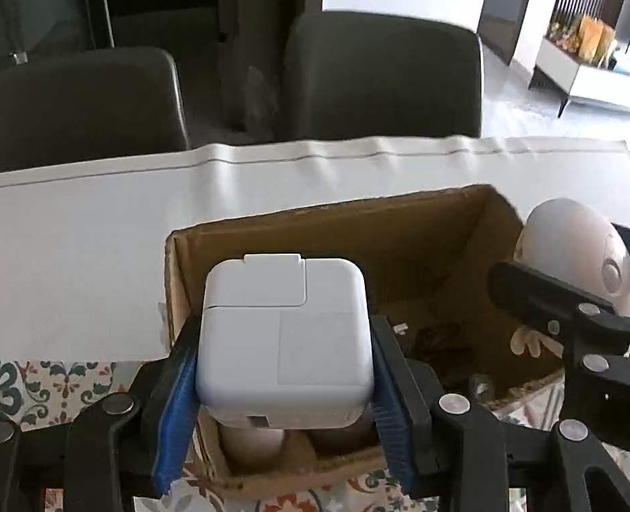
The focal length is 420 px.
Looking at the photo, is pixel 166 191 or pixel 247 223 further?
pixel 166 191

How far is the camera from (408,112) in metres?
0.718

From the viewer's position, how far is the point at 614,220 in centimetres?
51.3

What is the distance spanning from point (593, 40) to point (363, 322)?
2736 millimetres

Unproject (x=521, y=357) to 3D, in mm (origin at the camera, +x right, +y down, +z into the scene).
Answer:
(159, 80, 285)

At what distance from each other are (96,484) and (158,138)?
557mm

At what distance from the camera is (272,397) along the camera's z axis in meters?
0.093

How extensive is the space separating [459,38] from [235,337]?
0.762m

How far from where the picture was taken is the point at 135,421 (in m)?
0.074

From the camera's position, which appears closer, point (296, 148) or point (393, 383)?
point (393, 383)

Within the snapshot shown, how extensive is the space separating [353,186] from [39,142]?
0.467 metres

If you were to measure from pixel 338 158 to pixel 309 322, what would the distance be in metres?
0.462

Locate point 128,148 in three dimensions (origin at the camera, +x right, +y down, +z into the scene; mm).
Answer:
(-267, -151, 538)

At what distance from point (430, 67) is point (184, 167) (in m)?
0.481

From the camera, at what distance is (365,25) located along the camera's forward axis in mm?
639

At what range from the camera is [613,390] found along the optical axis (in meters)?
0.078

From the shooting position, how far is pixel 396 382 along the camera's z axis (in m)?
0.089

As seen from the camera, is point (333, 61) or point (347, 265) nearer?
point (347, 265)

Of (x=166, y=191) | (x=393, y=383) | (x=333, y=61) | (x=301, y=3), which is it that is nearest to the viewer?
(x=393, y=383)

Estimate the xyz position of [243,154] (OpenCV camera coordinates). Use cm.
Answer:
(-9.3, -13.3, 52.8)

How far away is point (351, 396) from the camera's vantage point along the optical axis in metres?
0.095

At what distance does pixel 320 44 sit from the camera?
642 mm

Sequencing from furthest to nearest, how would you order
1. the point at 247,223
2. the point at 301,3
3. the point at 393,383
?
the point at 301,3
the point at 247,223
the point at 393,383
